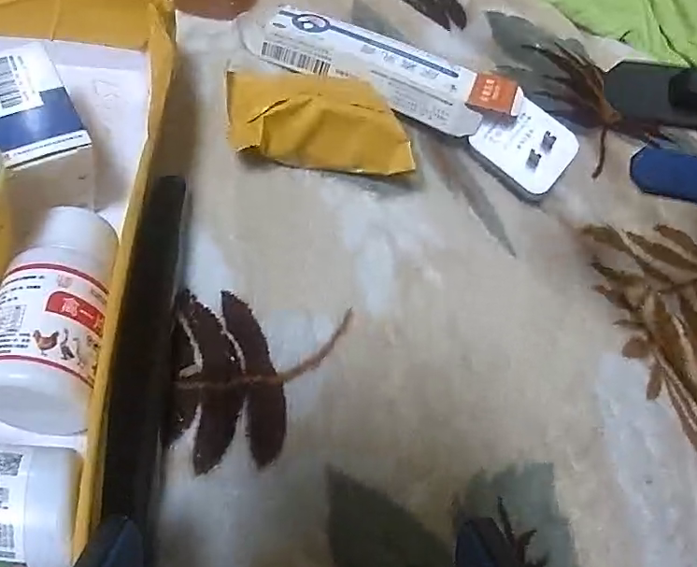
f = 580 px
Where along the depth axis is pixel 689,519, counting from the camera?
~7.9 in.
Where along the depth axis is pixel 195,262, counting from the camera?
~7.7 in.
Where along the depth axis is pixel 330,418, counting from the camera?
~7.0 in.
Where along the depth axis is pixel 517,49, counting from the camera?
~14.1 in.
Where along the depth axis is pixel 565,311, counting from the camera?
~9.8 in.
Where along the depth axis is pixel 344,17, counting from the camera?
~12.4 in.
